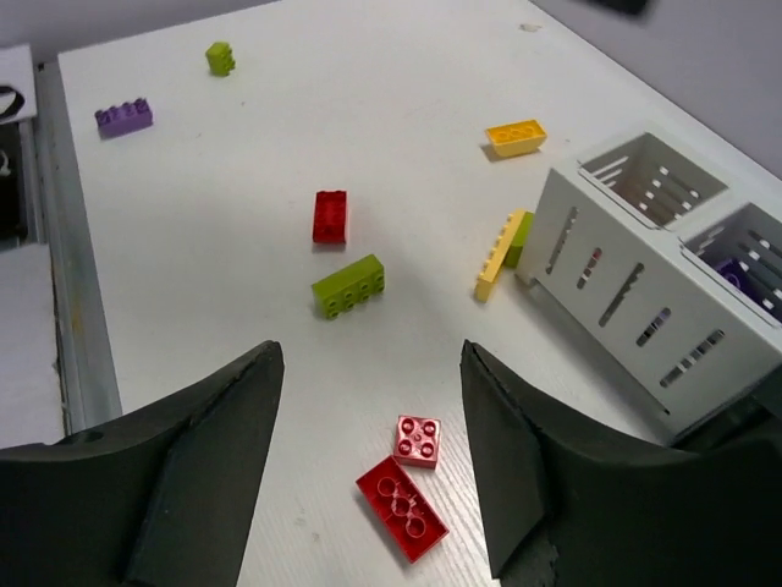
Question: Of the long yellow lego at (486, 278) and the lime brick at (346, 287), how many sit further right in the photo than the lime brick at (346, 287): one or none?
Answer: One.

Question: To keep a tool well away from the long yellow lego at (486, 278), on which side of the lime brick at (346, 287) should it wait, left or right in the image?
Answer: Left.

